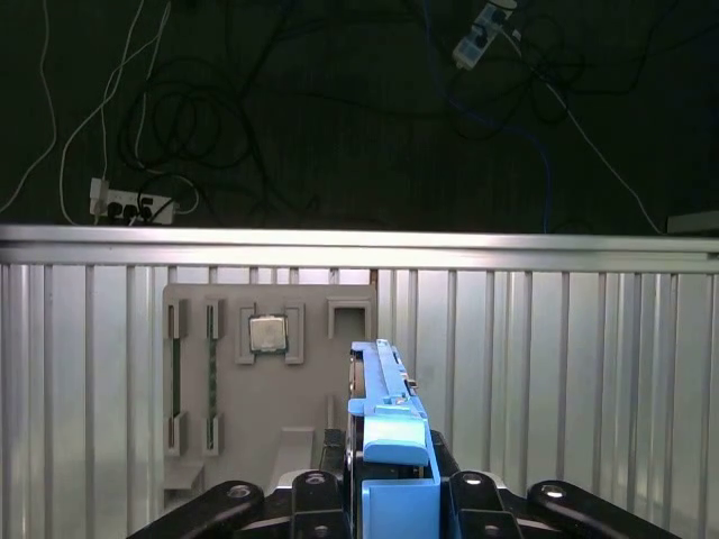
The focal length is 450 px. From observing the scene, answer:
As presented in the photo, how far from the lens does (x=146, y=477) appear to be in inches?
17.36

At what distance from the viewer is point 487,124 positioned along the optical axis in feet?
4.260

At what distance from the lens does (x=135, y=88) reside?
1250mm

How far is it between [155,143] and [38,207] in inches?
14.69

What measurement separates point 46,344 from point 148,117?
1.012m

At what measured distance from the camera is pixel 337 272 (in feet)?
1.467

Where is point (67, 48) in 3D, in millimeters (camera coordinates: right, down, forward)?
(-823, -640, 1240)

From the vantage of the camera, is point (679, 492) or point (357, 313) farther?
point (679, 492)

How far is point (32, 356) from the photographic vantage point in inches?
16.94

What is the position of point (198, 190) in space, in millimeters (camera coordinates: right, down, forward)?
(-459, -242, 1261)

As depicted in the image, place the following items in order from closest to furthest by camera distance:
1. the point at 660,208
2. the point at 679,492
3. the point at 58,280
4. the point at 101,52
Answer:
the point at 58,280
the point at 679,492
the point at 101,52
the point at 660,208

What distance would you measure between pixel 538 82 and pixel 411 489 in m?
1.437

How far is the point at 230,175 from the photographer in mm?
1265

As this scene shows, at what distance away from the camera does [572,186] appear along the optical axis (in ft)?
4.333

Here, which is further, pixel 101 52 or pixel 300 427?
pixel 101 52

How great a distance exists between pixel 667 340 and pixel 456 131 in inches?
37.81

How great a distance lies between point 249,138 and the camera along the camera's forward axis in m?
1.266

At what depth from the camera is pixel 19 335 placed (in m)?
0.429

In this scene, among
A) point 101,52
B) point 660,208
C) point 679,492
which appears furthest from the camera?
point 660,208

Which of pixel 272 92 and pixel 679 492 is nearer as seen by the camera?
pixel 679 492

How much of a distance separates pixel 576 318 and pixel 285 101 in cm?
106.5

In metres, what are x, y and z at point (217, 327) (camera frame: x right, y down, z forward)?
(-0.132, 0.048, 0.411)

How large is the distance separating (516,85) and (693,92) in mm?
551
